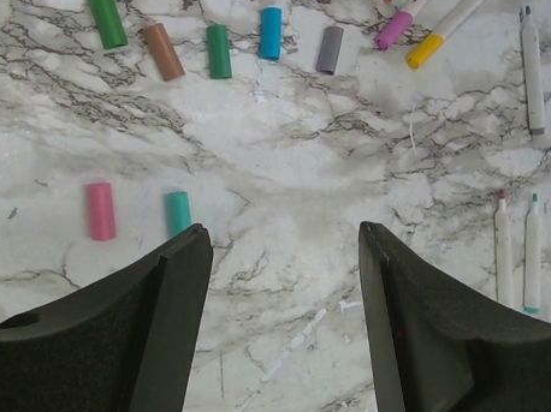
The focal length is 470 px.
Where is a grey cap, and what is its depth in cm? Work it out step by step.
Position in the image: (332, 35)
Edges: (324, 71), (334, 26)
Size in the image = sqrt((334 - 324)^2 + (71 - 26)^2) = 46 px
Real size ≈ 3.0 cm
Depth = focal length * real size / size in the image = 470 * 3.0 / 46 = 30.7 cm
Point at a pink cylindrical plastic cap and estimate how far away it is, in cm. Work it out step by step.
Position in the image: (98, 192)
Edges: (98, 183), (103, 240)
Size in the image = sqrt((103 - 98)^2 + (240 - 183)^2) = 57 px
Real size ≈ 3.1 cm
Depth = focal length * real size / size in the image = 470 * 3.1 / 57 = 25.6 cm
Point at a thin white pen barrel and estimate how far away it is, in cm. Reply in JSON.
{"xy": [461, 12], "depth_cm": 36.7}
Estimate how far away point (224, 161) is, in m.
0.289
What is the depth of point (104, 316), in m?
0.076
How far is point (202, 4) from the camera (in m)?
0.275
